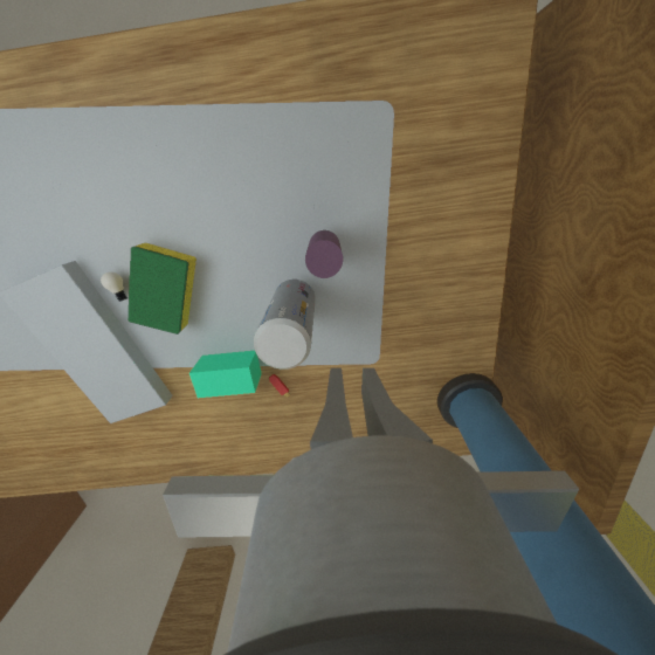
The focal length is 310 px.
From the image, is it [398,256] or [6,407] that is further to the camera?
[6,407]

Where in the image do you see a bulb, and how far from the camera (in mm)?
[114, 284], 377 mm

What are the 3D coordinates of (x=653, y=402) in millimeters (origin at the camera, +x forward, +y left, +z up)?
(314, -329, -76)

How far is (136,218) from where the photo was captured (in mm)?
364

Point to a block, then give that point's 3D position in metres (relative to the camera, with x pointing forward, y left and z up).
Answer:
[226,374], at (0.401, 0.130, -0.061)

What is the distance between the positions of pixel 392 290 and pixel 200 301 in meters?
0.250

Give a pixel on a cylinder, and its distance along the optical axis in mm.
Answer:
(324, 254), 308 mm

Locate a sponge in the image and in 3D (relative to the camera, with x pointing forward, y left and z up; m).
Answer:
(160, 288), at (0.368, 0.197, 0.046)

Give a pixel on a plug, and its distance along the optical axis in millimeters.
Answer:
(278,385), 456 millimeters

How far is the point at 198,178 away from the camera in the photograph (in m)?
0.346

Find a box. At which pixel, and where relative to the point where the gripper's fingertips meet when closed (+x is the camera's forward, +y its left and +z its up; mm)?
[88, 342], offset (275, 322, 3)

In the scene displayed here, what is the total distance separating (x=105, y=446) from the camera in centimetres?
51.3

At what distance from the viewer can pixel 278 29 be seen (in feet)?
0.965

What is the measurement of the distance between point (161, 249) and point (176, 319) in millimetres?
85

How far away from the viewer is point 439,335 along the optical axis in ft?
1.409

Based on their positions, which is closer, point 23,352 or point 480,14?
point 480,14

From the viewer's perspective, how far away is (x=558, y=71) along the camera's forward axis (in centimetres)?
37.6

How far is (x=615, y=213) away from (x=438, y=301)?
0.195m

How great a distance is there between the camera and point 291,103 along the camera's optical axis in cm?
31.8

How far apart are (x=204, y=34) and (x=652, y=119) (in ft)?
1.367

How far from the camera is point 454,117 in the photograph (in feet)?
1.062

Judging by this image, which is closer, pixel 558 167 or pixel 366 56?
pixel 366 56

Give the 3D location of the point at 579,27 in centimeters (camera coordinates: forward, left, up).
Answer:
(34.0, -27.5, 32.8)
